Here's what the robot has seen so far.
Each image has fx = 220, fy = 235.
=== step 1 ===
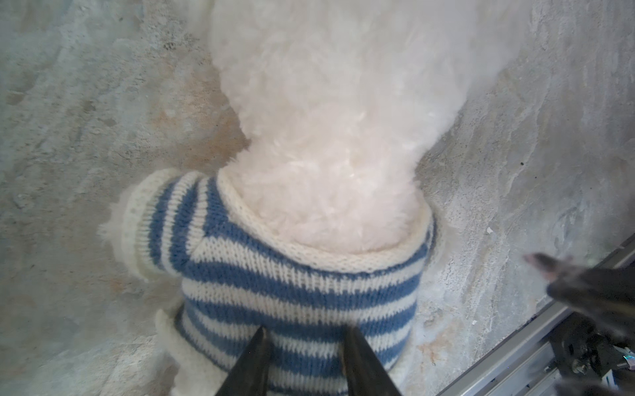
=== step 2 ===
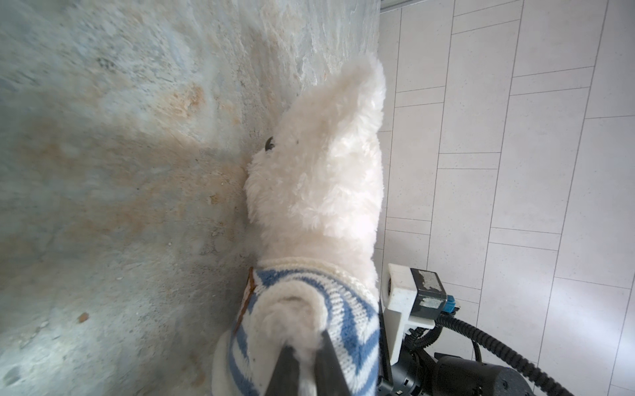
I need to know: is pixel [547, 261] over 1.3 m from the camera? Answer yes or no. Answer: no
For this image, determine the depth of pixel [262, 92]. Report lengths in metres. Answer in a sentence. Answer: Pixel [262, 92] lies at roughly 0.196 m from the camera.
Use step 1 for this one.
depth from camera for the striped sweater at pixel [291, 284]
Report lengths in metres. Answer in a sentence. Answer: From the lens, the striped sweater at pixel [291, 284] is about 0.082 m away.
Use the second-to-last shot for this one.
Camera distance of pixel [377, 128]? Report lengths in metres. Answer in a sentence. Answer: Seen from the camera, pixel [377, 128] lies at a depth of 0.081 m.
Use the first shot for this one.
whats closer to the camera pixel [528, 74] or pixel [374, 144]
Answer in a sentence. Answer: Of pixel [374, 144] and pixel [528, 74], the one nearer the lens is pixel [374, 144].
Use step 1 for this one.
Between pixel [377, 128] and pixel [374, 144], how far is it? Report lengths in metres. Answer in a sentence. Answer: The vector from pixel [374, 144] to pixel [377, 128] has a length of 0.005 m.
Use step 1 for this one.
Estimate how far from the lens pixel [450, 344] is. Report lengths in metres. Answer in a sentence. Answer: Pixel [450, 344] sits 0.206 m from the camera.
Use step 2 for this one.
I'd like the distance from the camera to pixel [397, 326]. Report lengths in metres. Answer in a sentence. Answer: Along the camera's viewing axis, pixel [397, 326] is 0.206 m out.
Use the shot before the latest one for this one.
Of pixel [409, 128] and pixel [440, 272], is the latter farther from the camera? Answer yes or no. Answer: yes
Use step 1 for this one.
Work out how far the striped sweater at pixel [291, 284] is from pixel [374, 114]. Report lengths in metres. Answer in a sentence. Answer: From the striped sweater at pixel [291, 284] to pixel [374, 114] it is 0.065 m.
